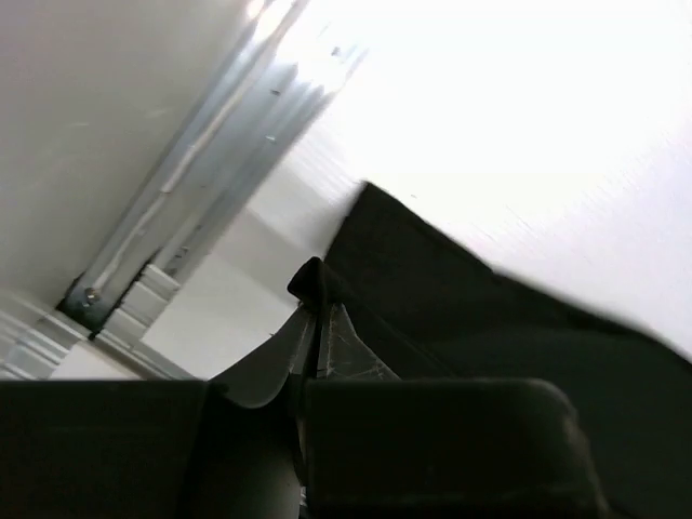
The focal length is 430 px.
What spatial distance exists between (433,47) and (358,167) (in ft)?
0.257

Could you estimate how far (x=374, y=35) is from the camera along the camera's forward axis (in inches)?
9.25

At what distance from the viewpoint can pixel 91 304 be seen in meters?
0.347

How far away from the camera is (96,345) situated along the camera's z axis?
31.9 centimetres

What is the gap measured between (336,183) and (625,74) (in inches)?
6.92

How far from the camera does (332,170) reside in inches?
10.37

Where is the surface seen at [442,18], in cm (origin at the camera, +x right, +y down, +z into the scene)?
(5.7, -13.4, 23.0)

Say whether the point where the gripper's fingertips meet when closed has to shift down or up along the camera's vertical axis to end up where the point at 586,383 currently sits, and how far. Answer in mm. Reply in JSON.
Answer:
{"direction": "down", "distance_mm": 71}

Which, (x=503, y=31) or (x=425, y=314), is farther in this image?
(x=425, y=314)

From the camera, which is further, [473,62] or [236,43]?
[236,43]

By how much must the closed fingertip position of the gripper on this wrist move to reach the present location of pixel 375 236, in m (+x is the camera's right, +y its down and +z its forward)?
(0.030, -0.035, 0.129)

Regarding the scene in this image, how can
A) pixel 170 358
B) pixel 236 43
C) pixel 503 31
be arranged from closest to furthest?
pixel 503 31 < pixel 236 43 < pixel 170 358

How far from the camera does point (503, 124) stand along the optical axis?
250 mm

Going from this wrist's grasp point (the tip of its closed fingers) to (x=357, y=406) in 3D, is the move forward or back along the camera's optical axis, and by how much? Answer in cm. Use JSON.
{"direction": "back", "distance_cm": 11.7}

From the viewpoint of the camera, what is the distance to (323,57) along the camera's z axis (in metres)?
0.243

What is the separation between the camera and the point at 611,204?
10.51 inches

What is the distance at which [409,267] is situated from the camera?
286 mm

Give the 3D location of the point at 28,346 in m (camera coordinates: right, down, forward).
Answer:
(-0.229, 0.061, 0.311)

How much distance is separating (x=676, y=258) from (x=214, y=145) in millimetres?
323

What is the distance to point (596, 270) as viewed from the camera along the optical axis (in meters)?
0.284

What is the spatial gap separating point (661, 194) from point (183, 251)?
0.320m

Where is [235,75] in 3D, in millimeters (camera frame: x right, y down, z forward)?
(-70, -128, 287)

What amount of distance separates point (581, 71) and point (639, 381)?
0.226 meters

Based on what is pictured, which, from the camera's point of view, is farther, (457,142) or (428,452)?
(457,142)

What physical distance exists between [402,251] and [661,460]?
26.5cm

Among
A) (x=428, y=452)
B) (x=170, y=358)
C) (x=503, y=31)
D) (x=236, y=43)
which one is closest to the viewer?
(x=428, y=452)

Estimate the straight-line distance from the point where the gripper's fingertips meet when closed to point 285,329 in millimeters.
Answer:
38
